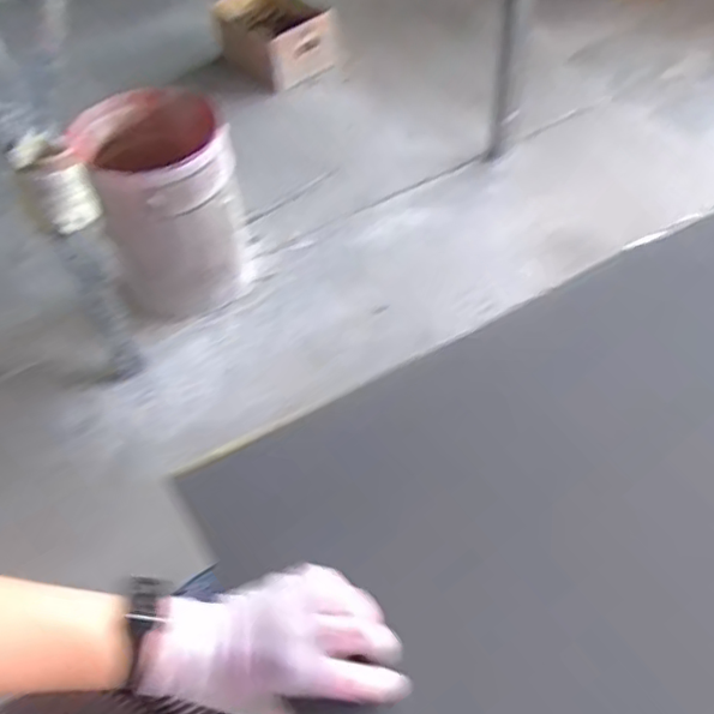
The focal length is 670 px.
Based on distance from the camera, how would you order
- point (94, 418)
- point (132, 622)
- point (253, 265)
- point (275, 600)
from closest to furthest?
point (132, 622)
point (275, 600)
point (94, 418)
point (253, 265)

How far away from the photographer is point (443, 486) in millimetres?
875

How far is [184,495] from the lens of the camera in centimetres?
128.2

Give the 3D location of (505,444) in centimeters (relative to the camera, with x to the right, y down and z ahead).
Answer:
(19.2, 11.4, 85.3)

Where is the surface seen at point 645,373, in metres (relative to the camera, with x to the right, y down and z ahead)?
(0.358, 0.022, 0.828)

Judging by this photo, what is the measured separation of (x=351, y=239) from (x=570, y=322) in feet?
3.043

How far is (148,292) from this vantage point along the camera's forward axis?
1435 millimetres

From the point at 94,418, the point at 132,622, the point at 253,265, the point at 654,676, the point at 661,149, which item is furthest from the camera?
the point at 661,149

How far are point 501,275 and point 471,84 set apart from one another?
72.6 cm

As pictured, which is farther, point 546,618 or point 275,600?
point 546,618

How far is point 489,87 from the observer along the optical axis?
1.960 metres

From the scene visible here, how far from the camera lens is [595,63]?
2063mm

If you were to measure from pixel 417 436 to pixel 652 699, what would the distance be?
42.9 centimetres

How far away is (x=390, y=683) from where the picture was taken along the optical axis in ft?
1.434

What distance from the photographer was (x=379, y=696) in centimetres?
43.2

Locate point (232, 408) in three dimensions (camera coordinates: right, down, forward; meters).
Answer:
(-0.253, 0.107, 1.353)

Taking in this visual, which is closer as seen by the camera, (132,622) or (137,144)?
(132,622)

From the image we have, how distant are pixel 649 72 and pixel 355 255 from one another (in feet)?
3.947

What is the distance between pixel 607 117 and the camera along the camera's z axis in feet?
6.346

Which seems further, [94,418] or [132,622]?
[94,418]

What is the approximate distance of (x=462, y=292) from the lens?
60.09 inches

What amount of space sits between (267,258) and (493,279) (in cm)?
54.8

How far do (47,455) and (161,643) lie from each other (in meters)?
1.063
